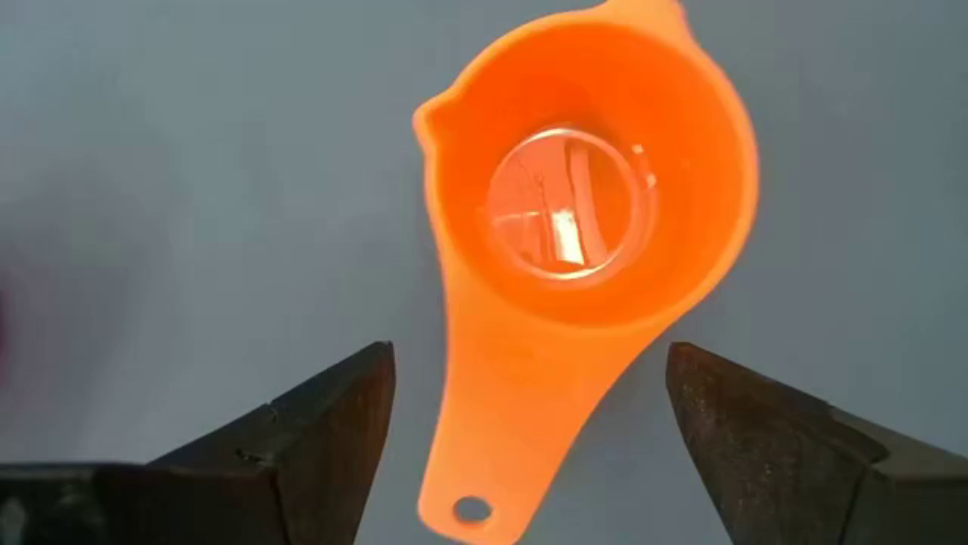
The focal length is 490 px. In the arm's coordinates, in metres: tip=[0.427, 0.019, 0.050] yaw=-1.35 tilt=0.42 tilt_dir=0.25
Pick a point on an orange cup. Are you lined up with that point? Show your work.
Orange cup: pixel (586, 133)
Going straight down, the gripper lands at: (531, 359)
Error right in the image ≈ 0.020 m
Error up in the image ≈ 0.068 m
Image right, in the arm's axes = (cos(yaw), sin(yaw)) = (cos(-1.35), sin(-1.35)) = (0.219, -0.976)
Image up, in the arm's axes = (-sin(yaw), cos(yaw)) = (0.976, 0.219)
Move = error right · image right + error up · image up = 0.020 · (0.219, -0.976) + 0.068 · (0.976, 0.219) = (0.071, -0.005) m
Goal = tip + move = (0.427, 0.019) + (0.071, -0.005) = (0.498, 0.014) m
Length of the move = √(0.071² + (-0.005)²) = 0.071 m
Lined up (within 0.02 m)? 0.071 ≥ 0.02, so no
